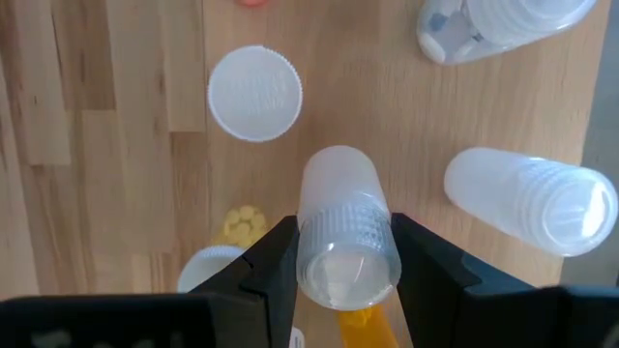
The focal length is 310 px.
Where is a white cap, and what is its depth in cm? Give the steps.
Location: (254, 82)
Opposite edges: (221, 61), (288, 128)
Apparent size = √((288 - 221)² + (128 - 61)²) = 95 px
True size ≈ 2.5 cm
Depth = focal length × true size / apparent size = 310 × 2.5 / 95 = 8.2 cm
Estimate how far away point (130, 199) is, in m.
0.299
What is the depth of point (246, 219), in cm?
15.7
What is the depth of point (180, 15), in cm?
27.4
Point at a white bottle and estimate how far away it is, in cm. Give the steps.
Location: (546, 199)
Opposite edges: (521, 238), (539, 159)
Apparent size = √((539 - 521)² + (238 - 159)²) = 81 px
True size ≈ 3.0 cm
Depth = focal length × true size / apparent size = 310 × 3.0 / 81 = 11.5 cm
